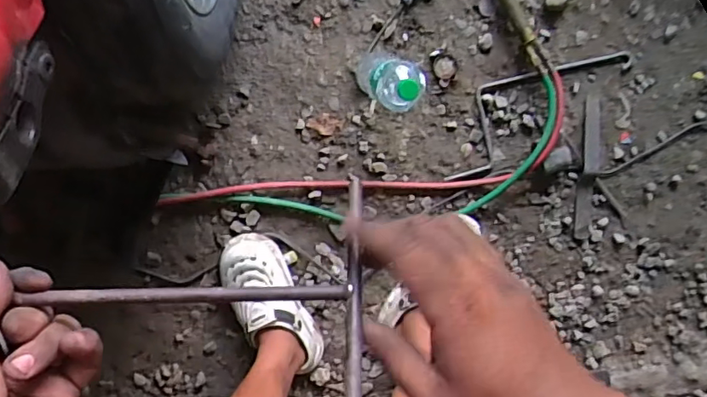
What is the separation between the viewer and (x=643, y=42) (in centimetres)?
100.6

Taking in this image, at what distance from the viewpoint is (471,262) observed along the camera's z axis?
0.32 metres

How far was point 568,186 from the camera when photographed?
3.452 feet

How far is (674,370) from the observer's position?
116.4 cm

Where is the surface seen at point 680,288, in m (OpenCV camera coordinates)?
(0.652, 0.179, 1.104)

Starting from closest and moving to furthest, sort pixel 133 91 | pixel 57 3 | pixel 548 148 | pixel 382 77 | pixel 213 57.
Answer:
1. pixel 57 3
2. pixel 133 91
3. pixel 213 57
4. pixel 382 77
5. pixel 548 148

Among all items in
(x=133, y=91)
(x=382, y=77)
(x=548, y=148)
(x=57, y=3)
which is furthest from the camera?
(x=548, y=148)

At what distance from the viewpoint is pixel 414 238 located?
31.8 cm

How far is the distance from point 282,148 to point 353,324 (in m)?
0.76

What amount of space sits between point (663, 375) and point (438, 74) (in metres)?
0.79

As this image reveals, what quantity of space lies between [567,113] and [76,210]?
0.86 metres

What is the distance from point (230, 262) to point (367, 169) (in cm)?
31.0

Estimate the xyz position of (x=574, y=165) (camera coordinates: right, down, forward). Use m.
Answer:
(0.415, -0.061, 1.038)

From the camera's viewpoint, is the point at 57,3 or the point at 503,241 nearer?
the point at 57,3

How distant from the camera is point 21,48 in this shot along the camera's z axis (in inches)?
14.61

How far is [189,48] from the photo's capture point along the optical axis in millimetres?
654

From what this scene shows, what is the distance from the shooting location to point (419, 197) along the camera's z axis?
1.07 meters

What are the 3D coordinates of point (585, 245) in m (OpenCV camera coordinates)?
(0.449, 0.091, 1.070)

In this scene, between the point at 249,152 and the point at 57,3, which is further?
the point at 249,152

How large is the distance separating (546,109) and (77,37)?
788 millimetres

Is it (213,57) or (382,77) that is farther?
(382,77)

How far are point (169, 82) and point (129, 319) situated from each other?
60.3 centimetres

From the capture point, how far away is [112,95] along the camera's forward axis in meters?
0.58
